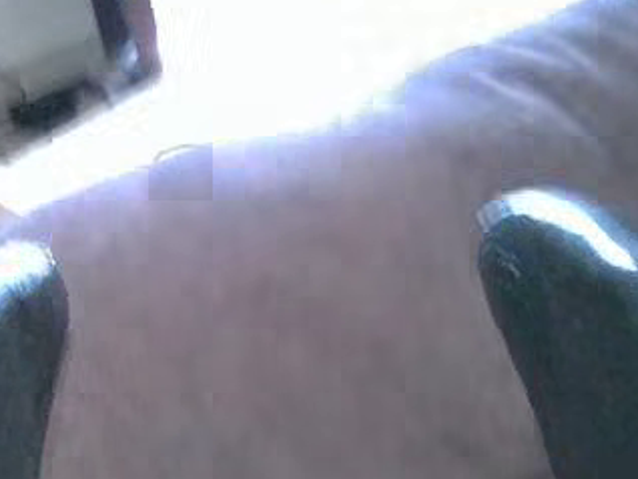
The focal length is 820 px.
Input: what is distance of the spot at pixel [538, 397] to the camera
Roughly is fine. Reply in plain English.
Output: The spot at pixel [538, 397] lies at roughly 10 centimeters from the camera.
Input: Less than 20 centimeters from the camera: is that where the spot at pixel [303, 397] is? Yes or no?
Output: No
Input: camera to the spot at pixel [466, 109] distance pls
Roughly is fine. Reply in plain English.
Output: The distance from the camera to the spot at pixel [466, 109] is 51 centimeters.
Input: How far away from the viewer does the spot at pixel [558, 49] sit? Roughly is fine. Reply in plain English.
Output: The spot at pixel [558, 49] sits 57 centimeters from the camera.
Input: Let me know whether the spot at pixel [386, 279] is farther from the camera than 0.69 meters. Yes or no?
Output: No
